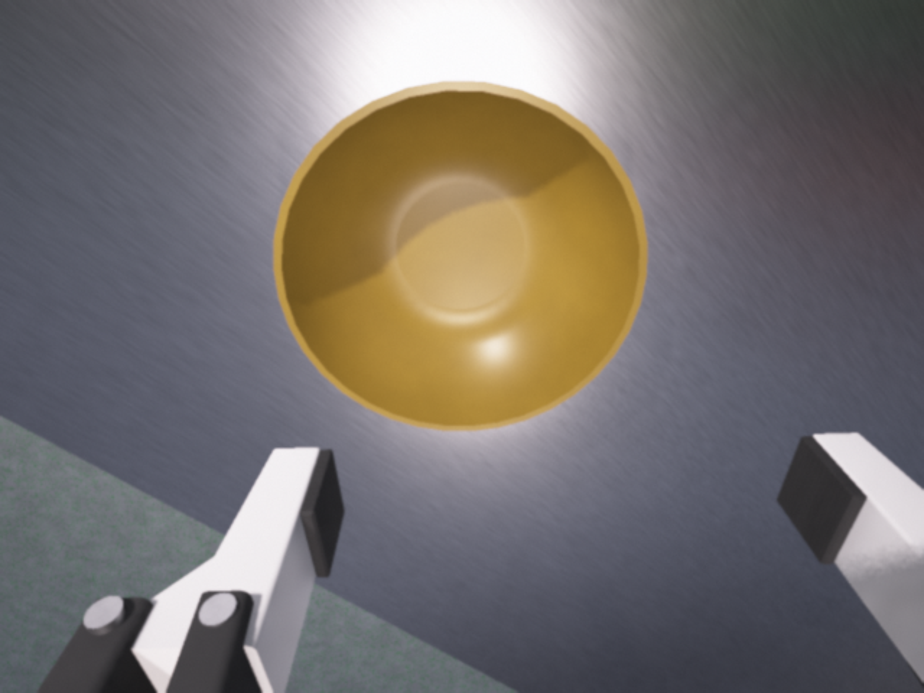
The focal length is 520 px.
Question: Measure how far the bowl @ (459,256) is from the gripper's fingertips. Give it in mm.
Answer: Approximately 150mm

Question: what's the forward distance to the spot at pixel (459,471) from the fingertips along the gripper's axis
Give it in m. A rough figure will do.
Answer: Approximately 0.15m

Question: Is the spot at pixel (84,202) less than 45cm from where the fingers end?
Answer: Yes

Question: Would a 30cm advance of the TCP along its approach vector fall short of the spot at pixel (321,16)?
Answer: No

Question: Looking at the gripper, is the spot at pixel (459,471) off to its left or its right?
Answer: Left

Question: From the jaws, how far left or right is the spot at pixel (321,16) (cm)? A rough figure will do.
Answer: Left: 7cm

